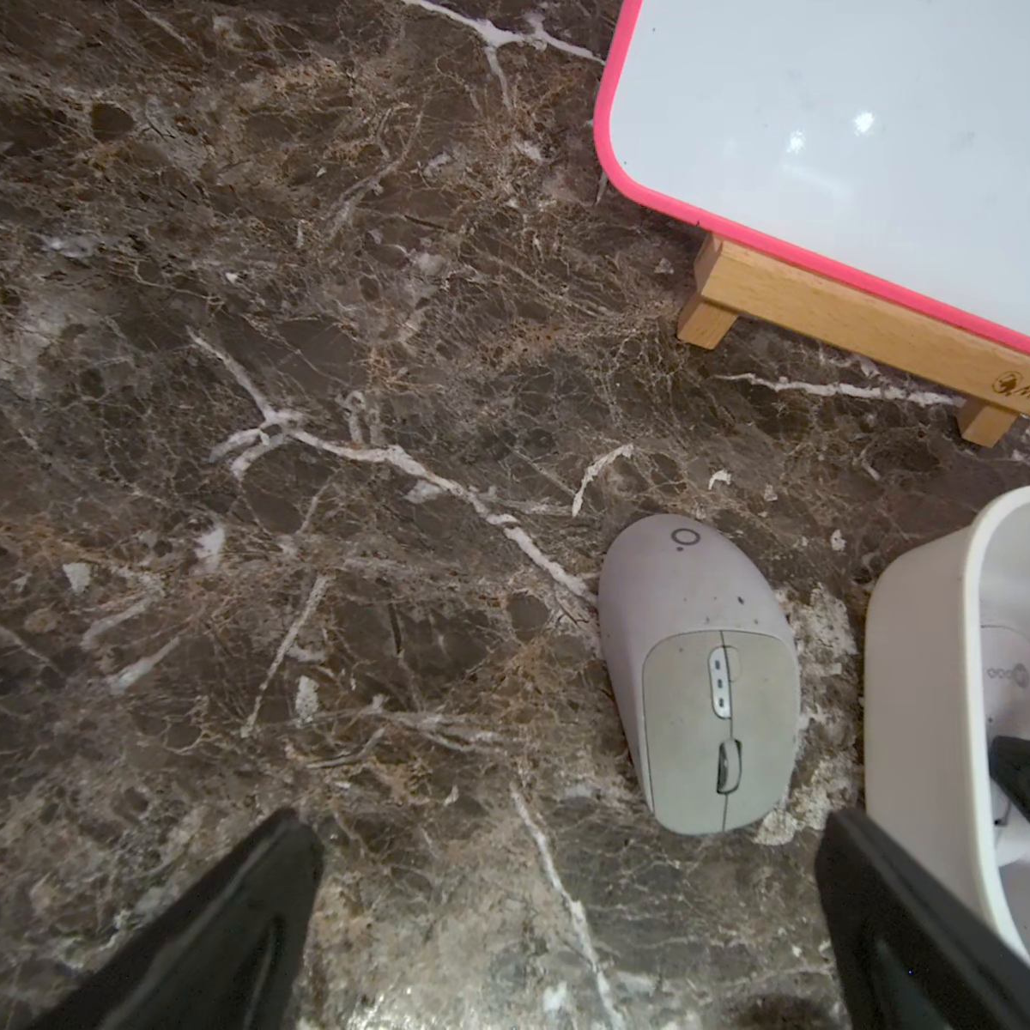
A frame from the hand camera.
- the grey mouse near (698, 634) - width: 0.064 m
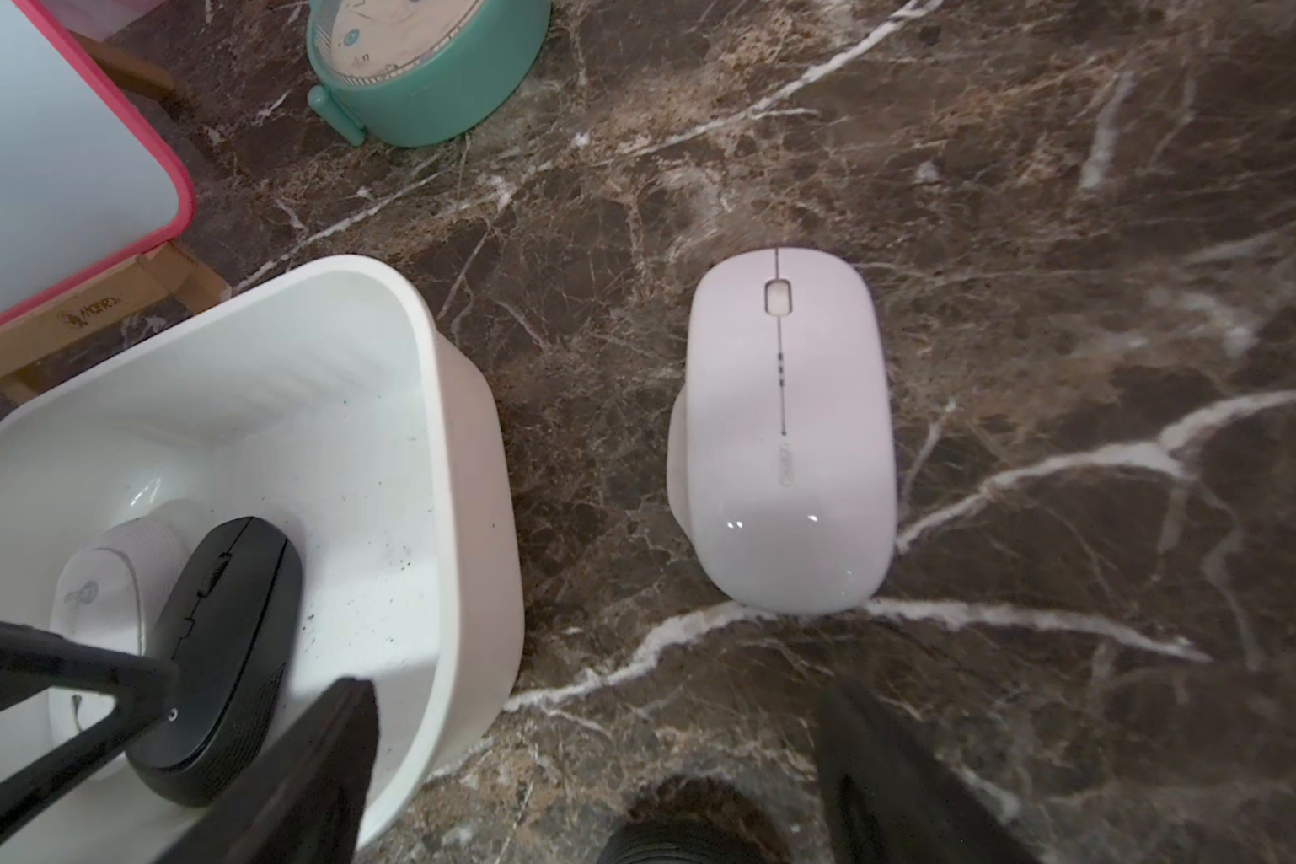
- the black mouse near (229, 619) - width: 0.055 m
